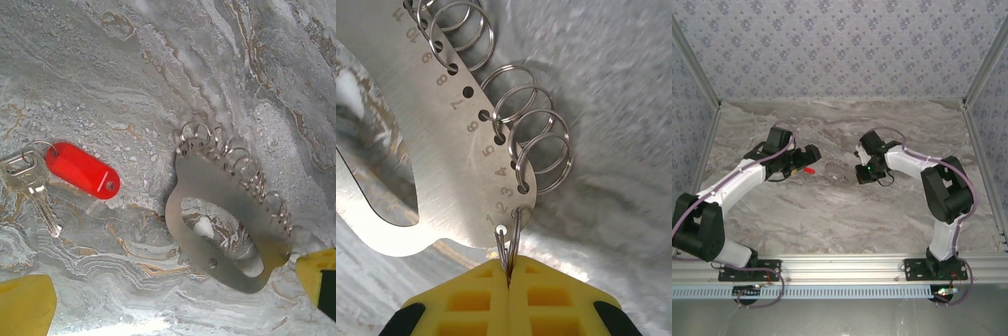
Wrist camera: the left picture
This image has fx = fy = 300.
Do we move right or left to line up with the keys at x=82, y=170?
left
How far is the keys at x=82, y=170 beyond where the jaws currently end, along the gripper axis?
around 9.7 cm
